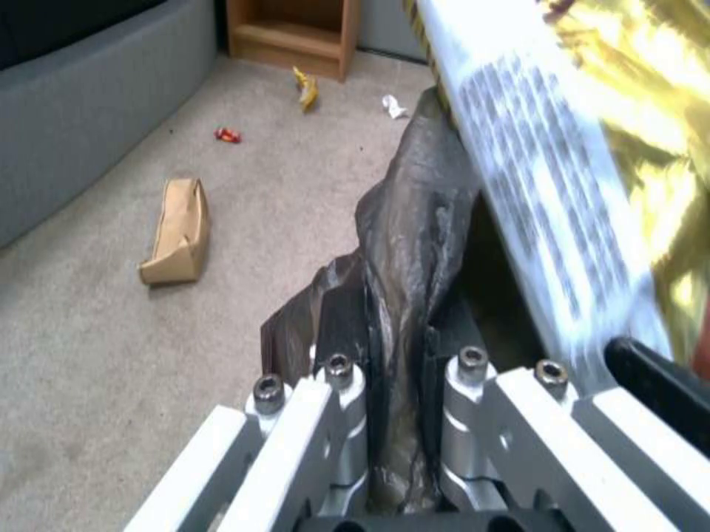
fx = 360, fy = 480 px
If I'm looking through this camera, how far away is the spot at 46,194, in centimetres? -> 64.8 cm
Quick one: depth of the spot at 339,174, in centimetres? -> 87.9 cm
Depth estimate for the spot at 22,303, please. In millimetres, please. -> 545 mm
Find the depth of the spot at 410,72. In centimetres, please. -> 139.8 cm
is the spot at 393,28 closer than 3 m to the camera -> yes
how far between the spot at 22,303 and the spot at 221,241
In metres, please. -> 0.301 m
